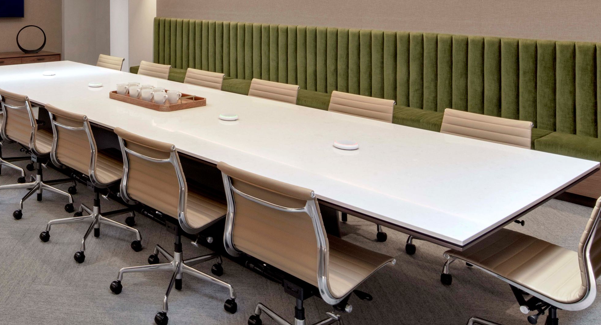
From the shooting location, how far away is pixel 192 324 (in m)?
2.97

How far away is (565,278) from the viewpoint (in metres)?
2.37

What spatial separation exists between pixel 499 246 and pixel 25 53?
26.0ft

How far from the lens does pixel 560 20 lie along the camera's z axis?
528 centimetres

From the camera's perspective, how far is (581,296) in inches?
84.4

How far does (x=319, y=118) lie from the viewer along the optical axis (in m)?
4.00

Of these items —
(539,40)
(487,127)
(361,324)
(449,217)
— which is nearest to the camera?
(449,217)

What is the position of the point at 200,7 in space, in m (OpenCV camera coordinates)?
(-1.46, -2.25, 8.74)

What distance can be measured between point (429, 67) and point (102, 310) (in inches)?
158

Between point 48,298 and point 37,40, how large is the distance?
7082 mm

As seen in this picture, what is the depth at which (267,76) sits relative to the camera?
24.8 feet

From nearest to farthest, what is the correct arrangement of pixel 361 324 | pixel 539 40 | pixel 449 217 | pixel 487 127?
pixel 449 217
pixel 361 324
pixel 487 127
pixel 539 40

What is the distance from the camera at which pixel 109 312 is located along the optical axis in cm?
305

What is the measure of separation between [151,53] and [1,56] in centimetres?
226

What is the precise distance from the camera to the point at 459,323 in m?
3.01

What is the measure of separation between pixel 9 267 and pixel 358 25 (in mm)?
4625

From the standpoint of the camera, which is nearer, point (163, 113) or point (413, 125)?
point (163, 113)

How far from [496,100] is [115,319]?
12.9 ft

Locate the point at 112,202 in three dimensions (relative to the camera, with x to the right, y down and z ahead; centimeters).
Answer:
(-147, 32, 469)

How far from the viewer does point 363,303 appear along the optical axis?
3.20m

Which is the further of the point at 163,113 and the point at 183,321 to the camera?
the point at 163,113

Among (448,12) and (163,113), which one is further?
(448,12)

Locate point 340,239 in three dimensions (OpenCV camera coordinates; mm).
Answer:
(184, 349, 2705)
